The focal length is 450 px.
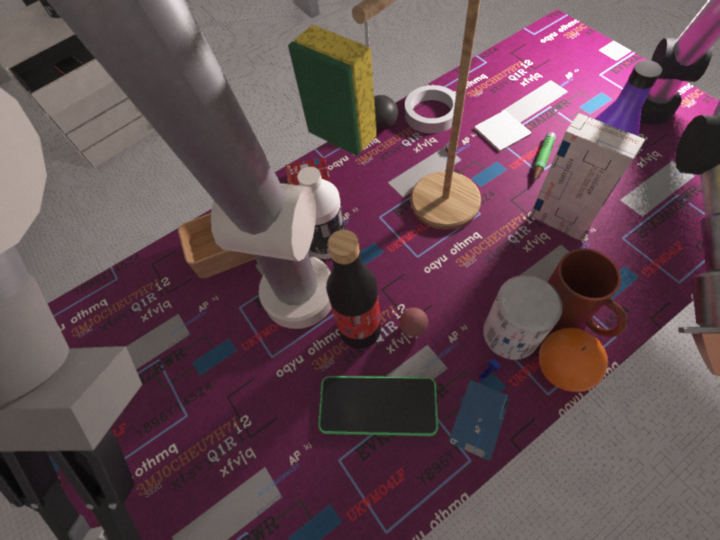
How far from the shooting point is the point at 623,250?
678mm

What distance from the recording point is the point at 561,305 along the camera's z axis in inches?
20.82

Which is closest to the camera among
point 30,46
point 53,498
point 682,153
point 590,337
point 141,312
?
point 53,498

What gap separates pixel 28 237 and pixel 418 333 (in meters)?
1.837

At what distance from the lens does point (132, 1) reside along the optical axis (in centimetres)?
22.8

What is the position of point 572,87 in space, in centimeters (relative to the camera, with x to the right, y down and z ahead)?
(40.1, -34.4, 85.2)

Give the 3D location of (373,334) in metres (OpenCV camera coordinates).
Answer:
(0.019, 0.087, 0.608)

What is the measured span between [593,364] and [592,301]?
0.074m

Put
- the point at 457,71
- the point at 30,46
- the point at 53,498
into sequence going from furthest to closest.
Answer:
the point at 30,46, the point at 457,71, the point at 53,498

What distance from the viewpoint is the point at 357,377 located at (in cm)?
60.6

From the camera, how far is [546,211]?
27.14 inches

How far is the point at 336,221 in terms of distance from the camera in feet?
2.113

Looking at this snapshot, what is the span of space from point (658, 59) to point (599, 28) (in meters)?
1.770

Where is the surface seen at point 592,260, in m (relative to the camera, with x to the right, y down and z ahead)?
(0.295, -0.012, 0.572)

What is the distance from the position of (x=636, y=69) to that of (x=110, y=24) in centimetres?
55.8

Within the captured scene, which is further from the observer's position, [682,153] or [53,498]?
[682,153]

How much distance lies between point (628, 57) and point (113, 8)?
96.4 centimetres

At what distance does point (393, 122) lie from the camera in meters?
0.808

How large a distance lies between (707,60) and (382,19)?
1.928 metres

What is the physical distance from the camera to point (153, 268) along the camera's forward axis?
0.724 metres

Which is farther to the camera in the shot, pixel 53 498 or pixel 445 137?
pixel 445 137

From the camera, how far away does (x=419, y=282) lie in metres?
0.678
